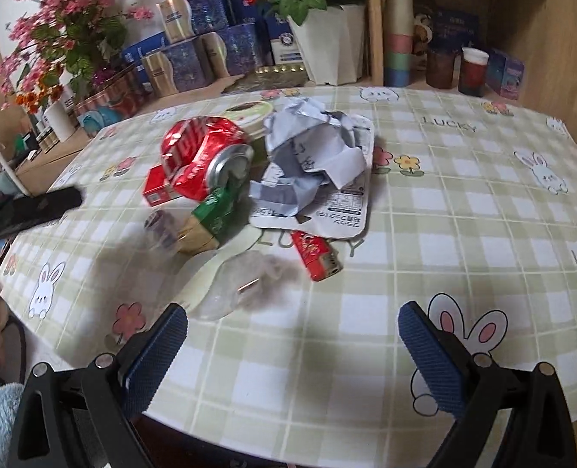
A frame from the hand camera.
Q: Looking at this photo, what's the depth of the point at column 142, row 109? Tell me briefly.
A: Approximately 71.2 cm.
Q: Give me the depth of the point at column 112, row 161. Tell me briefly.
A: That's 42.6 cm.
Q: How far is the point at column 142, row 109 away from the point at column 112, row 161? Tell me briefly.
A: That's roughly 41.7 cm.
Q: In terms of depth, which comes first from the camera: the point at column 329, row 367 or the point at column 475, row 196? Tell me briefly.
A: That's the point at column 329, row 367.
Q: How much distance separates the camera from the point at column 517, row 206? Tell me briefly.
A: Somewhere near 21.3 cm.
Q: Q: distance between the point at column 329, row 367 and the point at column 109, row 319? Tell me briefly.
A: Estimated: 21.1 cm.
